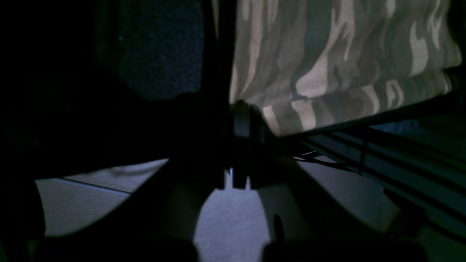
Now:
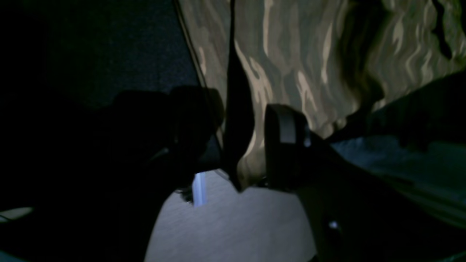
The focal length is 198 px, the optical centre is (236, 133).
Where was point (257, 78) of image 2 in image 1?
moved
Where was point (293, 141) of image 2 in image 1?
on the gripper
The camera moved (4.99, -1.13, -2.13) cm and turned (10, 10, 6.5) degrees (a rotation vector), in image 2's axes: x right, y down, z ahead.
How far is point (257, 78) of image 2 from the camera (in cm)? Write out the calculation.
Match in image 1: it moved, so can't triangulate
Depth ≈ 15.5 cm
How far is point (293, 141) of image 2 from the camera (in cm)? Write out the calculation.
Match in image 1: it moves with the camera, so can't triangulate
Depth ≈ 7.9 cm
